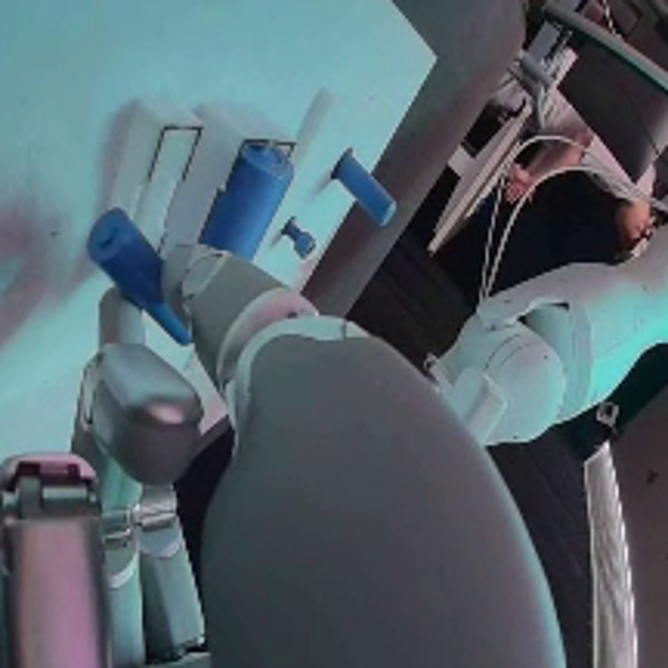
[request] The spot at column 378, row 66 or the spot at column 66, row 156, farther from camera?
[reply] The spot at column 378, row 66.
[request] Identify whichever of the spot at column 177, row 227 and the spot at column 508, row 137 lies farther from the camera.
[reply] The spot at column 508, row 137.
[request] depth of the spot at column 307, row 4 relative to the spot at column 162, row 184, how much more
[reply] About 2.5 centimetres.
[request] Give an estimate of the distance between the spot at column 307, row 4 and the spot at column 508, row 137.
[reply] About 169.2 centimetres.
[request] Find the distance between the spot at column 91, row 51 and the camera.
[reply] About 8.7 centimetres.
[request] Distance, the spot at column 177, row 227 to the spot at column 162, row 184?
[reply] About 2.2 centimetres.
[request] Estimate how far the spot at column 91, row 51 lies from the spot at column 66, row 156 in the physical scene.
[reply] About 2.6 centimetres.
